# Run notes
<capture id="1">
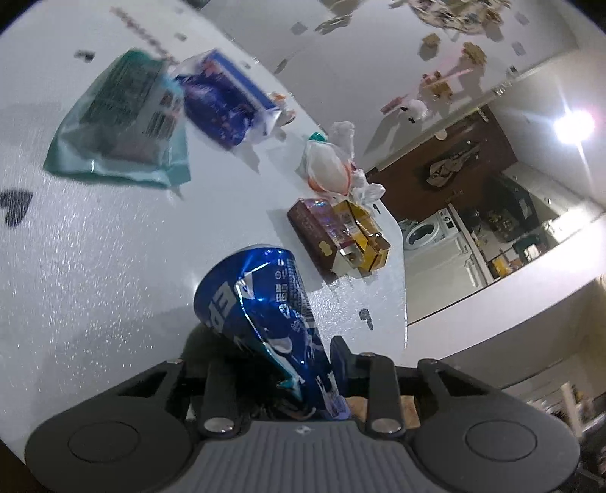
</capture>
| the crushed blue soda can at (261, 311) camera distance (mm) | 106 |
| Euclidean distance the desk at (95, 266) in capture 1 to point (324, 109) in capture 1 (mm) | 1150 |
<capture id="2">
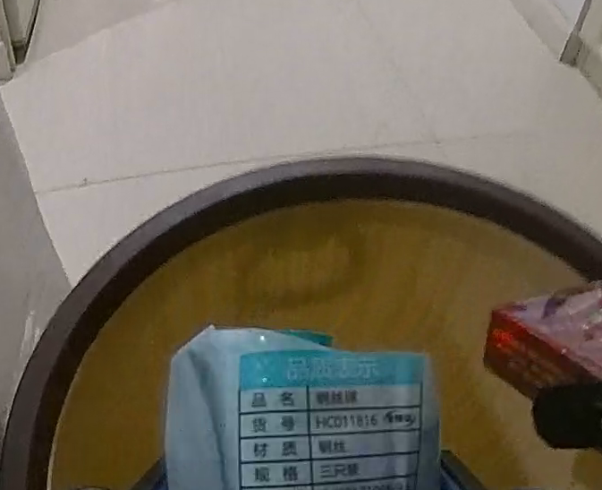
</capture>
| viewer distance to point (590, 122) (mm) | 1171 |
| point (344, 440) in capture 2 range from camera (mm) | 110 |
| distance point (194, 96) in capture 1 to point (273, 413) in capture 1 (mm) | 303 |
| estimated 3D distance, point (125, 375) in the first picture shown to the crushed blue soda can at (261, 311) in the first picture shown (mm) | 81 |
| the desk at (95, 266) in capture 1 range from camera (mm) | 124 |
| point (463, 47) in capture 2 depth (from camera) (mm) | 1279 |
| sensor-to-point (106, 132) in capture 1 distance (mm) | 134 |
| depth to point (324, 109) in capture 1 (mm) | 1023 |
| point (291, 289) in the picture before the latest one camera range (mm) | 117 |
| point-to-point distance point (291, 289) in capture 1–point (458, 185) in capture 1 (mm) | 3496 |
